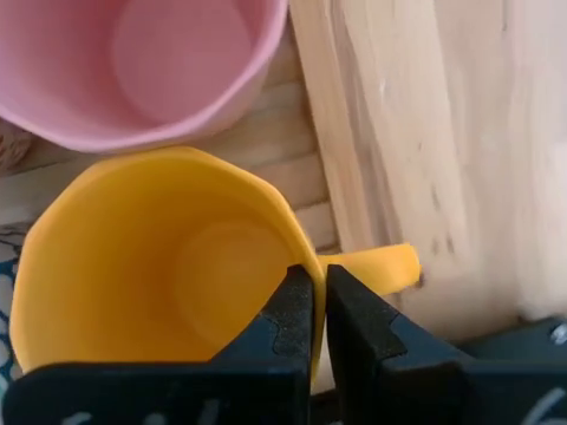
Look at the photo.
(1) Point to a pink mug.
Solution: <111, 65>
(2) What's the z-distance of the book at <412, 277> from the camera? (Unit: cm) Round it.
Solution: I don't see the book anywhere in the frame.
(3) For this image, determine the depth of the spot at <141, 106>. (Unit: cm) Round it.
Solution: 19 cm
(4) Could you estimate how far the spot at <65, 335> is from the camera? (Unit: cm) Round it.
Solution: 10 cm
